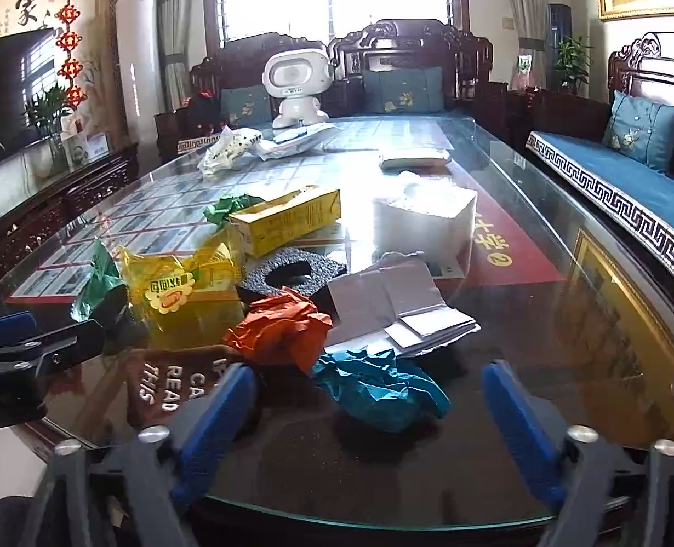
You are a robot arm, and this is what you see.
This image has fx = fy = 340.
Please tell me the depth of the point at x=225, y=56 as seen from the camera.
81.3 in
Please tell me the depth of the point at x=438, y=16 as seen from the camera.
72.0 in
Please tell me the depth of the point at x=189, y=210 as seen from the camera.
19.2 in
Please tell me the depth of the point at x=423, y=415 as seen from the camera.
6.6 in
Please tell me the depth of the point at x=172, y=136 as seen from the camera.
74.4 in
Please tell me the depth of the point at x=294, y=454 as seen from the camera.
6.2 in
